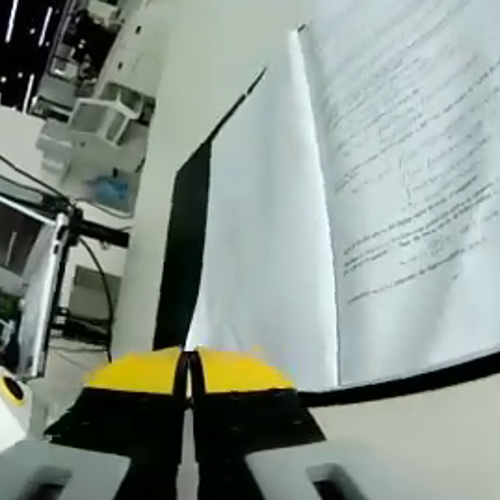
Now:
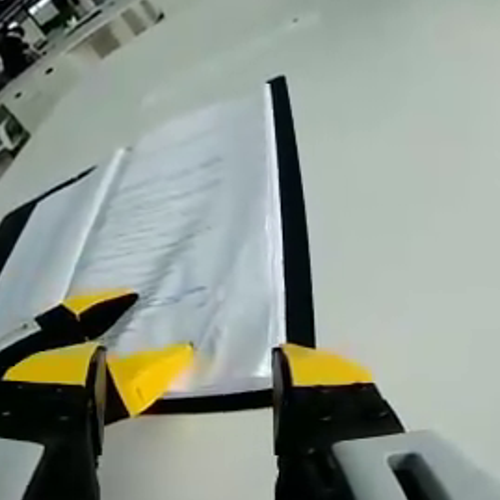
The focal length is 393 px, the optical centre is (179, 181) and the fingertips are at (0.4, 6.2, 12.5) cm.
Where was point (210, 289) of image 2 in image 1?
out of view
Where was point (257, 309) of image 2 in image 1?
out of view
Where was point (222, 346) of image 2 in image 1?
out of view
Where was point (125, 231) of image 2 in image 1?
[378, 112]
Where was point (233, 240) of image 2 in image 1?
out of view
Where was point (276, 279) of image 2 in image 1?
out of view
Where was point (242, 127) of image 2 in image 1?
out of view
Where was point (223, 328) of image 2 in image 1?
out of view
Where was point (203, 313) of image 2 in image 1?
out of view
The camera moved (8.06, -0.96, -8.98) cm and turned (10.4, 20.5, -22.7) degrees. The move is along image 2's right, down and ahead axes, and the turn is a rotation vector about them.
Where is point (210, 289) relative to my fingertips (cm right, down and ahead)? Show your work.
Same point in image 1: out of view, so can't triangulate
Estimated depth ≈ 22.0 cm
Right of the camera ≈ 1.8 cm
Down from the camera ≈ 6.2 cm
Offset = (right, down, depth) − fingertips = (1.8, 6.2, 22.0) − (0.4, 6.2, 12.5) = (1.4, 0.0, 9.5) cm
Is that point where the fingertips would close? no
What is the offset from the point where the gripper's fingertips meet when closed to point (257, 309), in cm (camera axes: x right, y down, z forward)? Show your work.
Same point in image 1: out of view, so can't triangulate
Estimated depth ≈ 19.3 cm
Right of the camera ≈ 4.0 cm
Down from the camera ≈ 6.6 cm
Offset = (right, down, depth) − fingertips = (4.0, 6.6, 19.3) − (0.4, 6.2, 12.5) = (3.6, 0.4, 6.8) cm
Is that point where the fingertips would close? no
